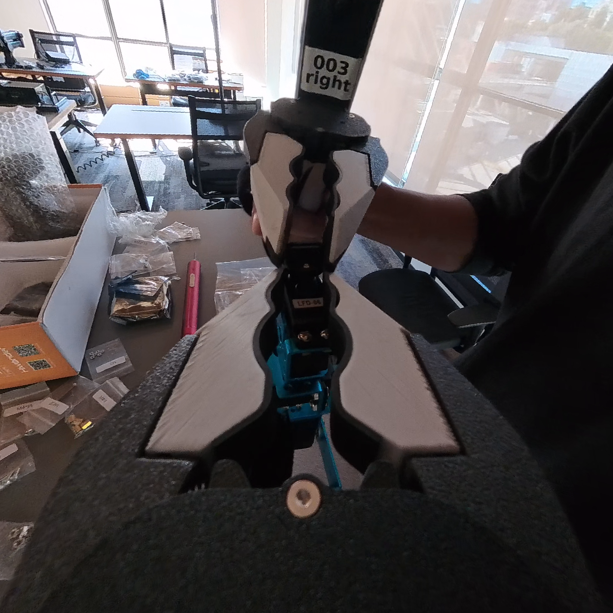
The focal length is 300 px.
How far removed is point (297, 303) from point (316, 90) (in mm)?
177

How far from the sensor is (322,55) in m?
0.19

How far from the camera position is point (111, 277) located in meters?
0.46

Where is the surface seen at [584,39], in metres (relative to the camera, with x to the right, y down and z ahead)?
(1.205, -1.158, 1.281)

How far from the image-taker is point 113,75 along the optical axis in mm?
4759

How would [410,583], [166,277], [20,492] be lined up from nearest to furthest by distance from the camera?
1. [410,583]
2. [20,492]
3. [166,277]

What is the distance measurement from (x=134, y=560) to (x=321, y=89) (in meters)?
0.26

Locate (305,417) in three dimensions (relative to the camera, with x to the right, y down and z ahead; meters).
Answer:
(-0.001, 0.056, 0.152)

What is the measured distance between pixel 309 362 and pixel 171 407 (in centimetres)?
6.9

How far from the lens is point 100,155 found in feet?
11.36

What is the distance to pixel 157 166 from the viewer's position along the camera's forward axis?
11.189ft

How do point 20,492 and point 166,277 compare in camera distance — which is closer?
point 20,492

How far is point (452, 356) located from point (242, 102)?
2016 mm

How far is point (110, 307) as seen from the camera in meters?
0.40

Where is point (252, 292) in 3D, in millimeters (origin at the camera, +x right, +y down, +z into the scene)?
(-20, -6, 116)

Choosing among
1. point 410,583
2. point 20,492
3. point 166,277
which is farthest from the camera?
point 166,277

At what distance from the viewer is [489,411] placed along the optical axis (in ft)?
0.23

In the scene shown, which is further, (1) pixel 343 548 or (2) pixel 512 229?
(2) pixel 512 229

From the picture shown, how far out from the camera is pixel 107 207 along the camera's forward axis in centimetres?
51.1

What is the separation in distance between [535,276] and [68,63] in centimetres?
488.2

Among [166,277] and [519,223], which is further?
[166,277]

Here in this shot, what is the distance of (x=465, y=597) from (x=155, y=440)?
0.197 ft

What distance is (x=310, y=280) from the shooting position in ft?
0.45
